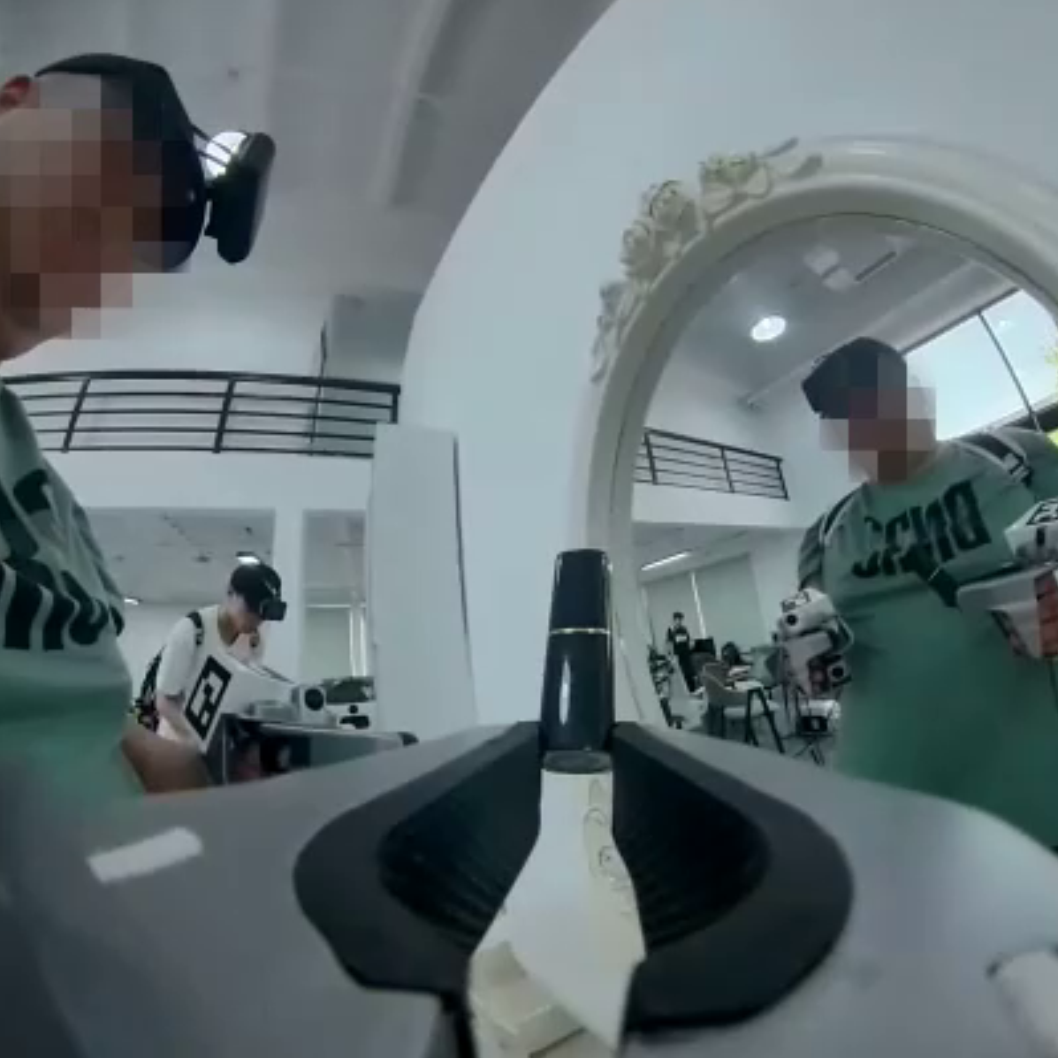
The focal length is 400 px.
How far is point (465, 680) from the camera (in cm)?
101.1
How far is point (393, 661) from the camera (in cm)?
95.2
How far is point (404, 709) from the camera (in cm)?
92.5
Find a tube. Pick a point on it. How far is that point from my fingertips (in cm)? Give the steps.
Where the fingertips would meet: pixel (553, 711), depth ≈ 10.7 cm
Tube: pixel (574, 643), depth ≈ 11.9 cm
Forward = object depth − fingertip depth = 11.9 − 10.7 = 1.2 cm
Right of the fingertips ≈ 0.6 cm
Down from the fingertips ≈ -1.6 cm
Straight-line distance = √(forward² + right² + down²) = √(1.2² + 0.6² + (-1.6)²) = 2.1 cm
